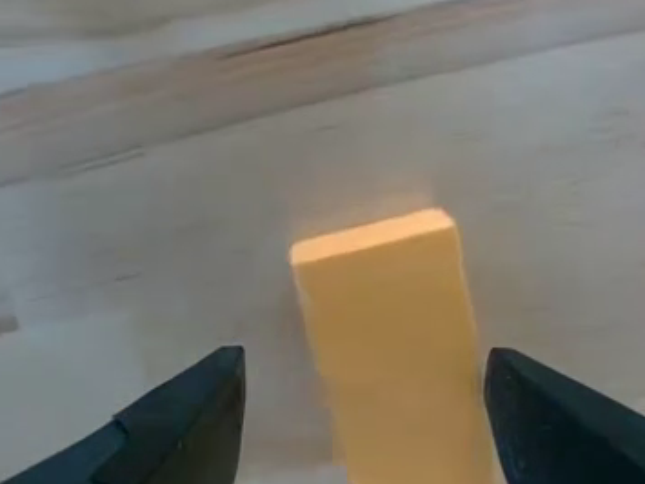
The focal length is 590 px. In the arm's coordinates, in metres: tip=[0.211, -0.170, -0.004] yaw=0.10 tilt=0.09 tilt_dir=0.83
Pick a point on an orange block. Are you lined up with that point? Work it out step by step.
Orange block: pixel (395, 370)
Where the gripper would land: (374, 371)
Offset right in the image ≈ 0.004 m
Offset up in the image ≈ 0.000 m
Image right, in the arm's axes = (cos(yaw), sin(yaw)) = (cos(0.10), sin(0.10)) = (0.995, 0.100)
Image up, in the arm's axes = (-sin(yaw), cos(yaw)) = (-0.100, 0.995)
Move = offset right × image right + offset up × image up = 0.004 × (0.995, 0.100) + 0.000 × (-0.100, 0.995) = (0.004, 0.000) m
Goal = tip + move = (0.211, -0.170) + (0.004, 0.000) = (0.215, -0.170) m
Length of the move = √(0.004² + 0.000²) = 0.004 m
Lined up (within 0.02 m)? 0.004 < 0.02, so yes
